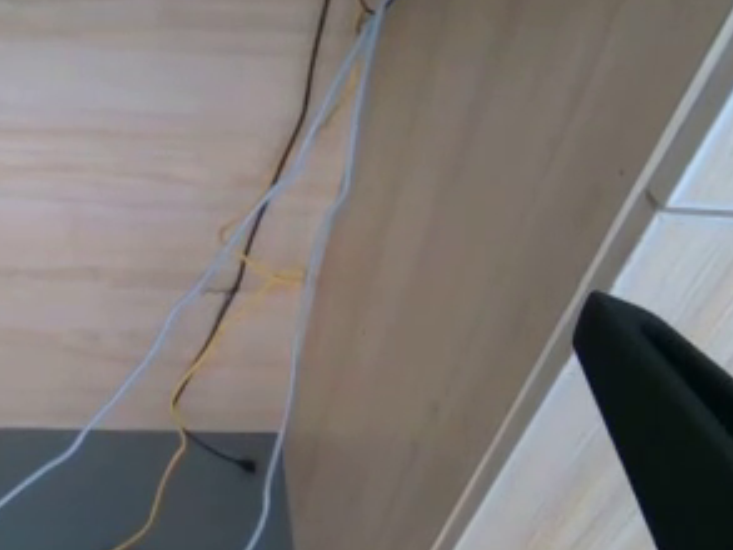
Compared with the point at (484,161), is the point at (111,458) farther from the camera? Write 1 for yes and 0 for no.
1
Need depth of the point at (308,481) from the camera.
Approximately 103.9 cm.
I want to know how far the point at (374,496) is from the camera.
Its depth is about 79.1 cm.
